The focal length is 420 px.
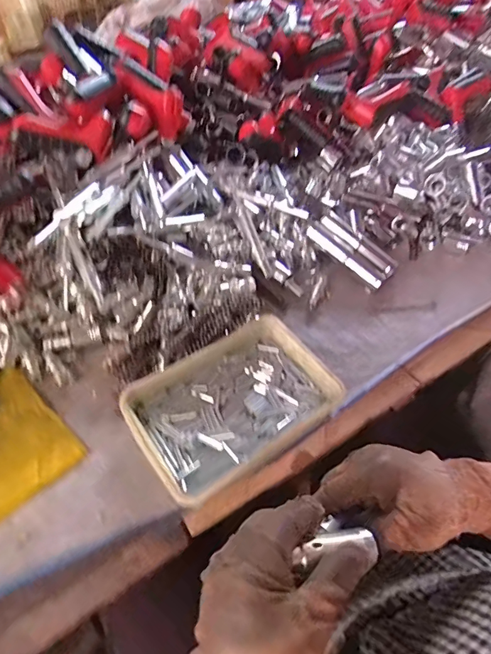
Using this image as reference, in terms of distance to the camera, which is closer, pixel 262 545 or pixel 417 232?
pixel 262 545

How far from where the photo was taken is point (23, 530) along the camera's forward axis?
377mm

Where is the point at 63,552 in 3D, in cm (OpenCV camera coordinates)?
(-15.7, 19.5, 36.5)

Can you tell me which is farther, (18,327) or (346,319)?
(346,319)

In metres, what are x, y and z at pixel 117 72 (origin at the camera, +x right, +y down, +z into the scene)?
(-0.206, -0.411, 0.684)

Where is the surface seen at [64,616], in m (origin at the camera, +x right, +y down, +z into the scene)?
(-0.145, 0.233, 0.341)

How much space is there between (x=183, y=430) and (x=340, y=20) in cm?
107.2

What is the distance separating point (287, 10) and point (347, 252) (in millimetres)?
1168

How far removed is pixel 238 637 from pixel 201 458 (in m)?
0.199

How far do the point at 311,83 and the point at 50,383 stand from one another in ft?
2.300

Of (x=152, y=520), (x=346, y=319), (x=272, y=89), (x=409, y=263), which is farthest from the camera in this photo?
(x=272, y=89)

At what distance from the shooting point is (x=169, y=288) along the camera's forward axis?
1.810 ft

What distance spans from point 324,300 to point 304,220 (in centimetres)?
13.5

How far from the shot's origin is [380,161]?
2.319ft

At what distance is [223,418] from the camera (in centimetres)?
44.5

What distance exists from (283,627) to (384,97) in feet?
2.802

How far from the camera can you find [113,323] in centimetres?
51.8

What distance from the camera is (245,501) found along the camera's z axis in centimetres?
40.3

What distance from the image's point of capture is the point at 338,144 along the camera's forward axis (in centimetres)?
76.9

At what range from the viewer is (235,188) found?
63.6 cm

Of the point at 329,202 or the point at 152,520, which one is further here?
the point at 329,202

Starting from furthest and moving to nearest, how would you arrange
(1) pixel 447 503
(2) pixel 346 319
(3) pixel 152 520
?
(2) pixel 346 319, (3) pixel 152 520, (1) pixel 447 503

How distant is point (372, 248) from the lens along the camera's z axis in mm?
604
